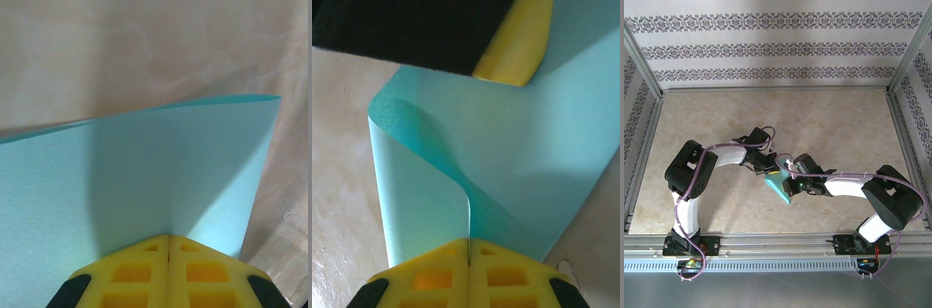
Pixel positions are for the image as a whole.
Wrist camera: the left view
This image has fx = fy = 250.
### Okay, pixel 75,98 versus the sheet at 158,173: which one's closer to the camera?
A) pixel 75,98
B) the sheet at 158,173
A

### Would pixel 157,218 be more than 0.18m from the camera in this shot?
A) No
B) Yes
A

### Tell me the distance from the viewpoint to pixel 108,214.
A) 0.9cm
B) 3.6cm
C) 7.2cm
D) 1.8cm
C

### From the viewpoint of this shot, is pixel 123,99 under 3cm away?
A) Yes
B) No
B

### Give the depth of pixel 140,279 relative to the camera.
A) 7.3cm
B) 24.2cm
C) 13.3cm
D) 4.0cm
A

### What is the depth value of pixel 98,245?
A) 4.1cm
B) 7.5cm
B

